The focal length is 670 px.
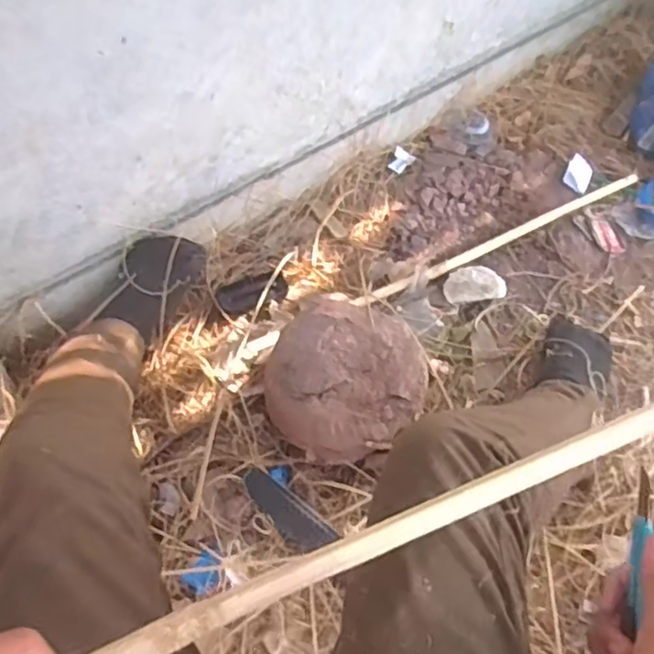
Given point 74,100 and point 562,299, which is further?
point 562,299

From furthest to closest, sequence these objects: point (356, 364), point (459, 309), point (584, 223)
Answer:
1. point (584, 223)
2. point (459, 309)
3. point (356, 364)

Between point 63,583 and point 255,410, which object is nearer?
point 63,583

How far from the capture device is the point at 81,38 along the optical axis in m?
0.718

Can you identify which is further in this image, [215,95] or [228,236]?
[228,236]

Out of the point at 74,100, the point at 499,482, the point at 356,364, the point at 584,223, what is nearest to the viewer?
the point at 499,482

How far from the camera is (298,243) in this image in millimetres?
1116

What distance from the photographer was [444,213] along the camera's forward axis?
46.44 inches

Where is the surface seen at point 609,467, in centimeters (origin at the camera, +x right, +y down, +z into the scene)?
(37.6, 18.7, 88.3)

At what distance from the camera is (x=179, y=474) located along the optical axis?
886 mm

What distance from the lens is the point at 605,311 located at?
1059 mm

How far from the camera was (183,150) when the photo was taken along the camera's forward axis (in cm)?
91.8

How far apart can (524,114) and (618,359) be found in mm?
556

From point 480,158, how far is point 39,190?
786 mm

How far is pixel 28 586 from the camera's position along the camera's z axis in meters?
0.470

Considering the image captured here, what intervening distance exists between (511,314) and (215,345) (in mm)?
467

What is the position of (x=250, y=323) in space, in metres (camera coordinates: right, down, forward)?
(-0.115, -0.005, 1.004)

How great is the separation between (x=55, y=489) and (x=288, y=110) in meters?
0.684

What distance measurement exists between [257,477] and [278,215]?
46.7 cm

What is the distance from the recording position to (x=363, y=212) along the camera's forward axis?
45.47 inches

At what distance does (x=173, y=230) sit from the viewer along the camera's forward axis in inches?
39.16

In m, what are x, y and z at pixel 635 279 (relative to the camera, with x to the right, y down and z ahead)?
(0.510, -0.078, 1.100)

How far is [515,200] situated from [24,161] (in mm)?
822
